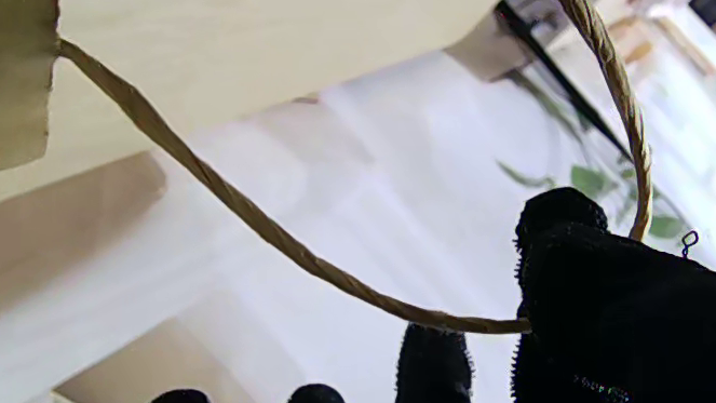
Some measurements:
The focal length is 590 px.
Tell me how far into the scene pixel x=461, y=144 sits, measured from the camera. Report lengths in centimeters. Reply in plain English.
The depth of pixel x=461, y=144 is 81 centimeters.
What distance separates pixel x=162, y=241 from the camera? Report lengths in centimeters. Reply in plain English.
The estimated depth of pixel x=162, y=241 from the camera is 54 centimeters.
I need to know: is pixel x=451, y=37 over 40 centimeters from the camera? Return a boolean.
true
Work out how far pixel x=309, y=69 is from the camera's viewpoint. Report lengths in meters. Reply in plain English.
Looking through the camera, pixel x=309, y=69 is about 0.66 meters away.
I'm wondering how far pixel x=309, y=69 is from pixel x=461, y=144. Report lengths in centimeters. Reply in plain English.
Pixel x=309, y=69 lies at a distance from pixel x=461, y=144 of about 25 centimeters.
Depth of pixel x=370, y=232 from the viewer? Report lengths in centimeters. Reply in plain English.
Pixel x=370, y=232 has a depth from the camera of 65 centimeters.
